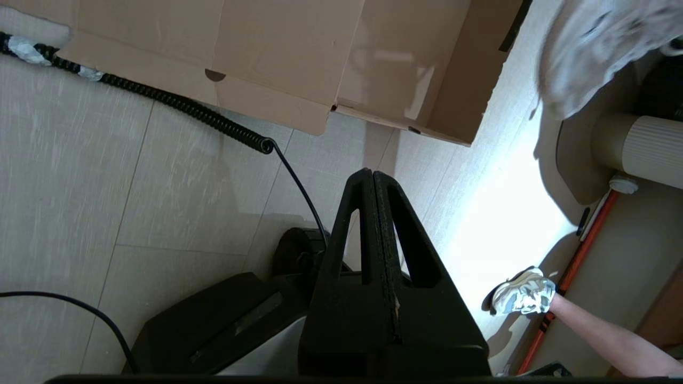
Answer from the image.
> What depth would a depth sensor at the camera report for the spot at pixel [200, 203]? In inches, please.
Depth: 22.2in.
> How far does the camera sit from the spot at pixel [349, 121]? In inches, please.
Maybe 25.1in.
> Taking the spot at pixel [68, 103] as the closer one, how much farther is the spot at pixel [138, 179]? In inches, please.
The gap is 2.8in.
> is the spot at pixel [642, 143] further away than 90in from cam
no
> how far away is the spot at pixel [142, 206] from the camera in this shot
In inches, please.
Around 20.6in.
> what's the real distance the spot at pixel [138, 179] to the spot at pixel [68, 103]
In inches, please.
Close to 5.0in.
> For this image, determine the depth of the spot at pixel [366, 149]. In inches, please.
Approximately 26.8in.
